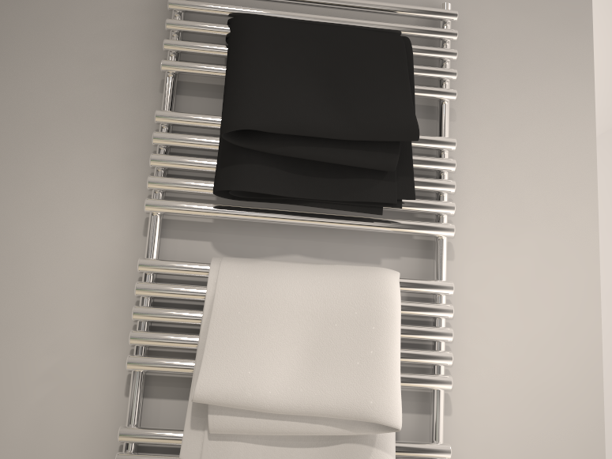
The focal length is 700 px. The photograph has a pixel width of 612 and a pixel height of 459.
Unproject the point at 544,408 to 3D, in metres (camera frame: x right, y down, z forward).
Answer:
(0.37, 0.27, 1.10)

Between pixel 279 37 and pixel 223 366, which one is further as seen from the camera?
pixel 279 37

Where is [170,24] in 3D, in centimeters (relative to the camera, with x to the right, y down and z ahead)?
(-21, -32, 108)

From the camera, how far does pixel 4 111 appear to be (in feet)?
3.52

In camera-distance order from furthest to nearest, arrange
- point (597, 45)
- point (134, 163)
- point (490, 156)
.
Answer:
point (597, 45), point (490, 156), point (134, 163)

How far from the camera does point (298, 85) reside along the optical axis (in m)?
1.00

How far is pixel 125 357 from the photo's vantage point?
3.40ft

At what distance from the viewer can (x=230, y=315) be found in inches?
38.4

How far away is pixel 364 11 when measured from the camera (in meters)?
1.13

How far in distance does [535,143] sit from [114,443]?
2.66 feet

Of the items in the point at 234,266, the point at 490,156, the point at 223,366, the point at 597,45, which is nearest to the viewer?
the point at 223,366

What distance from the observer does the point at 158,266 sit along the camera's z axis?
3.34 ft

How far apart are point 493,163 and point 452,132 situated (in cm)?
9

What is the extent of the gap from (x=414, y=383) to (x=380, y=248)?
0.69 ft

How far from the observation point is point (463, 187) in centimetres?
114

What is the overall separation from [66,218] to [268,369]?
386mm

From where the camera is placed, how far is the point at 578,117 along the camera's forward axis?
1.18 metres

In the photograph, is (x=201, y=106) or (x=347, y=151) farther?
(x=201, y=106)

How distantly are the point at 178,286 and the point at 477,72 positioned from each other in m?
0.61

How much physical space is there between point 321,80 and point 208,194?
9.4 inches

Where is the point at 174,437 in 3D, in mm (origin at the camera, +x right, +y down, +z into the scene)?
(-181, 287, 983)

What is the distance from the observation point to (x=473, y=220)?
1.13m

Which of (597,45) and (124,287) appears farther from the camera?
(597,45)
